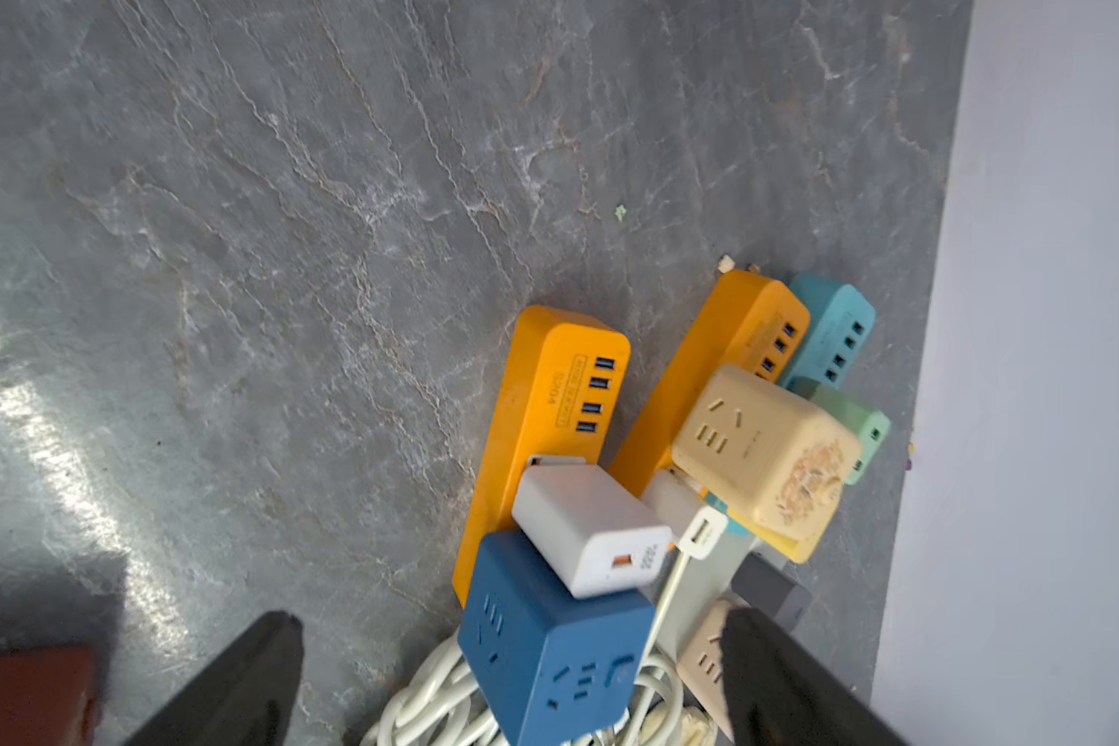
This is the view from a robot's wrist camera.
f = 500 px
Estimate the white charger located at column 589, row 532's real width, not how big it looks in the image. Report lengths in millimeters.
The estimated width of the white charger located at column 589, row 532 is 48 mm.
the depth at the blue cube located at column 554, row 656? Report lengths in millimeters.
From where the picture was taken, the blue cube located at column 554, row 656 is about 190 mm away.
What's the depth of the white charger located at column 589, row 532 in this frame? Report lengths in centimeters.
Looking through the camera, the white charger located at column 589, row 532 is about 19.5 cm away.
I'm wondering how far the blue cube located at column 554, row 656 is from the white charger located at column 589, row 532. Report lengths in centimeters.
The straight-line distance between the white charger located at column 589, row 532 and the blue cube located at column 554, row 656 is 4.5 cm.
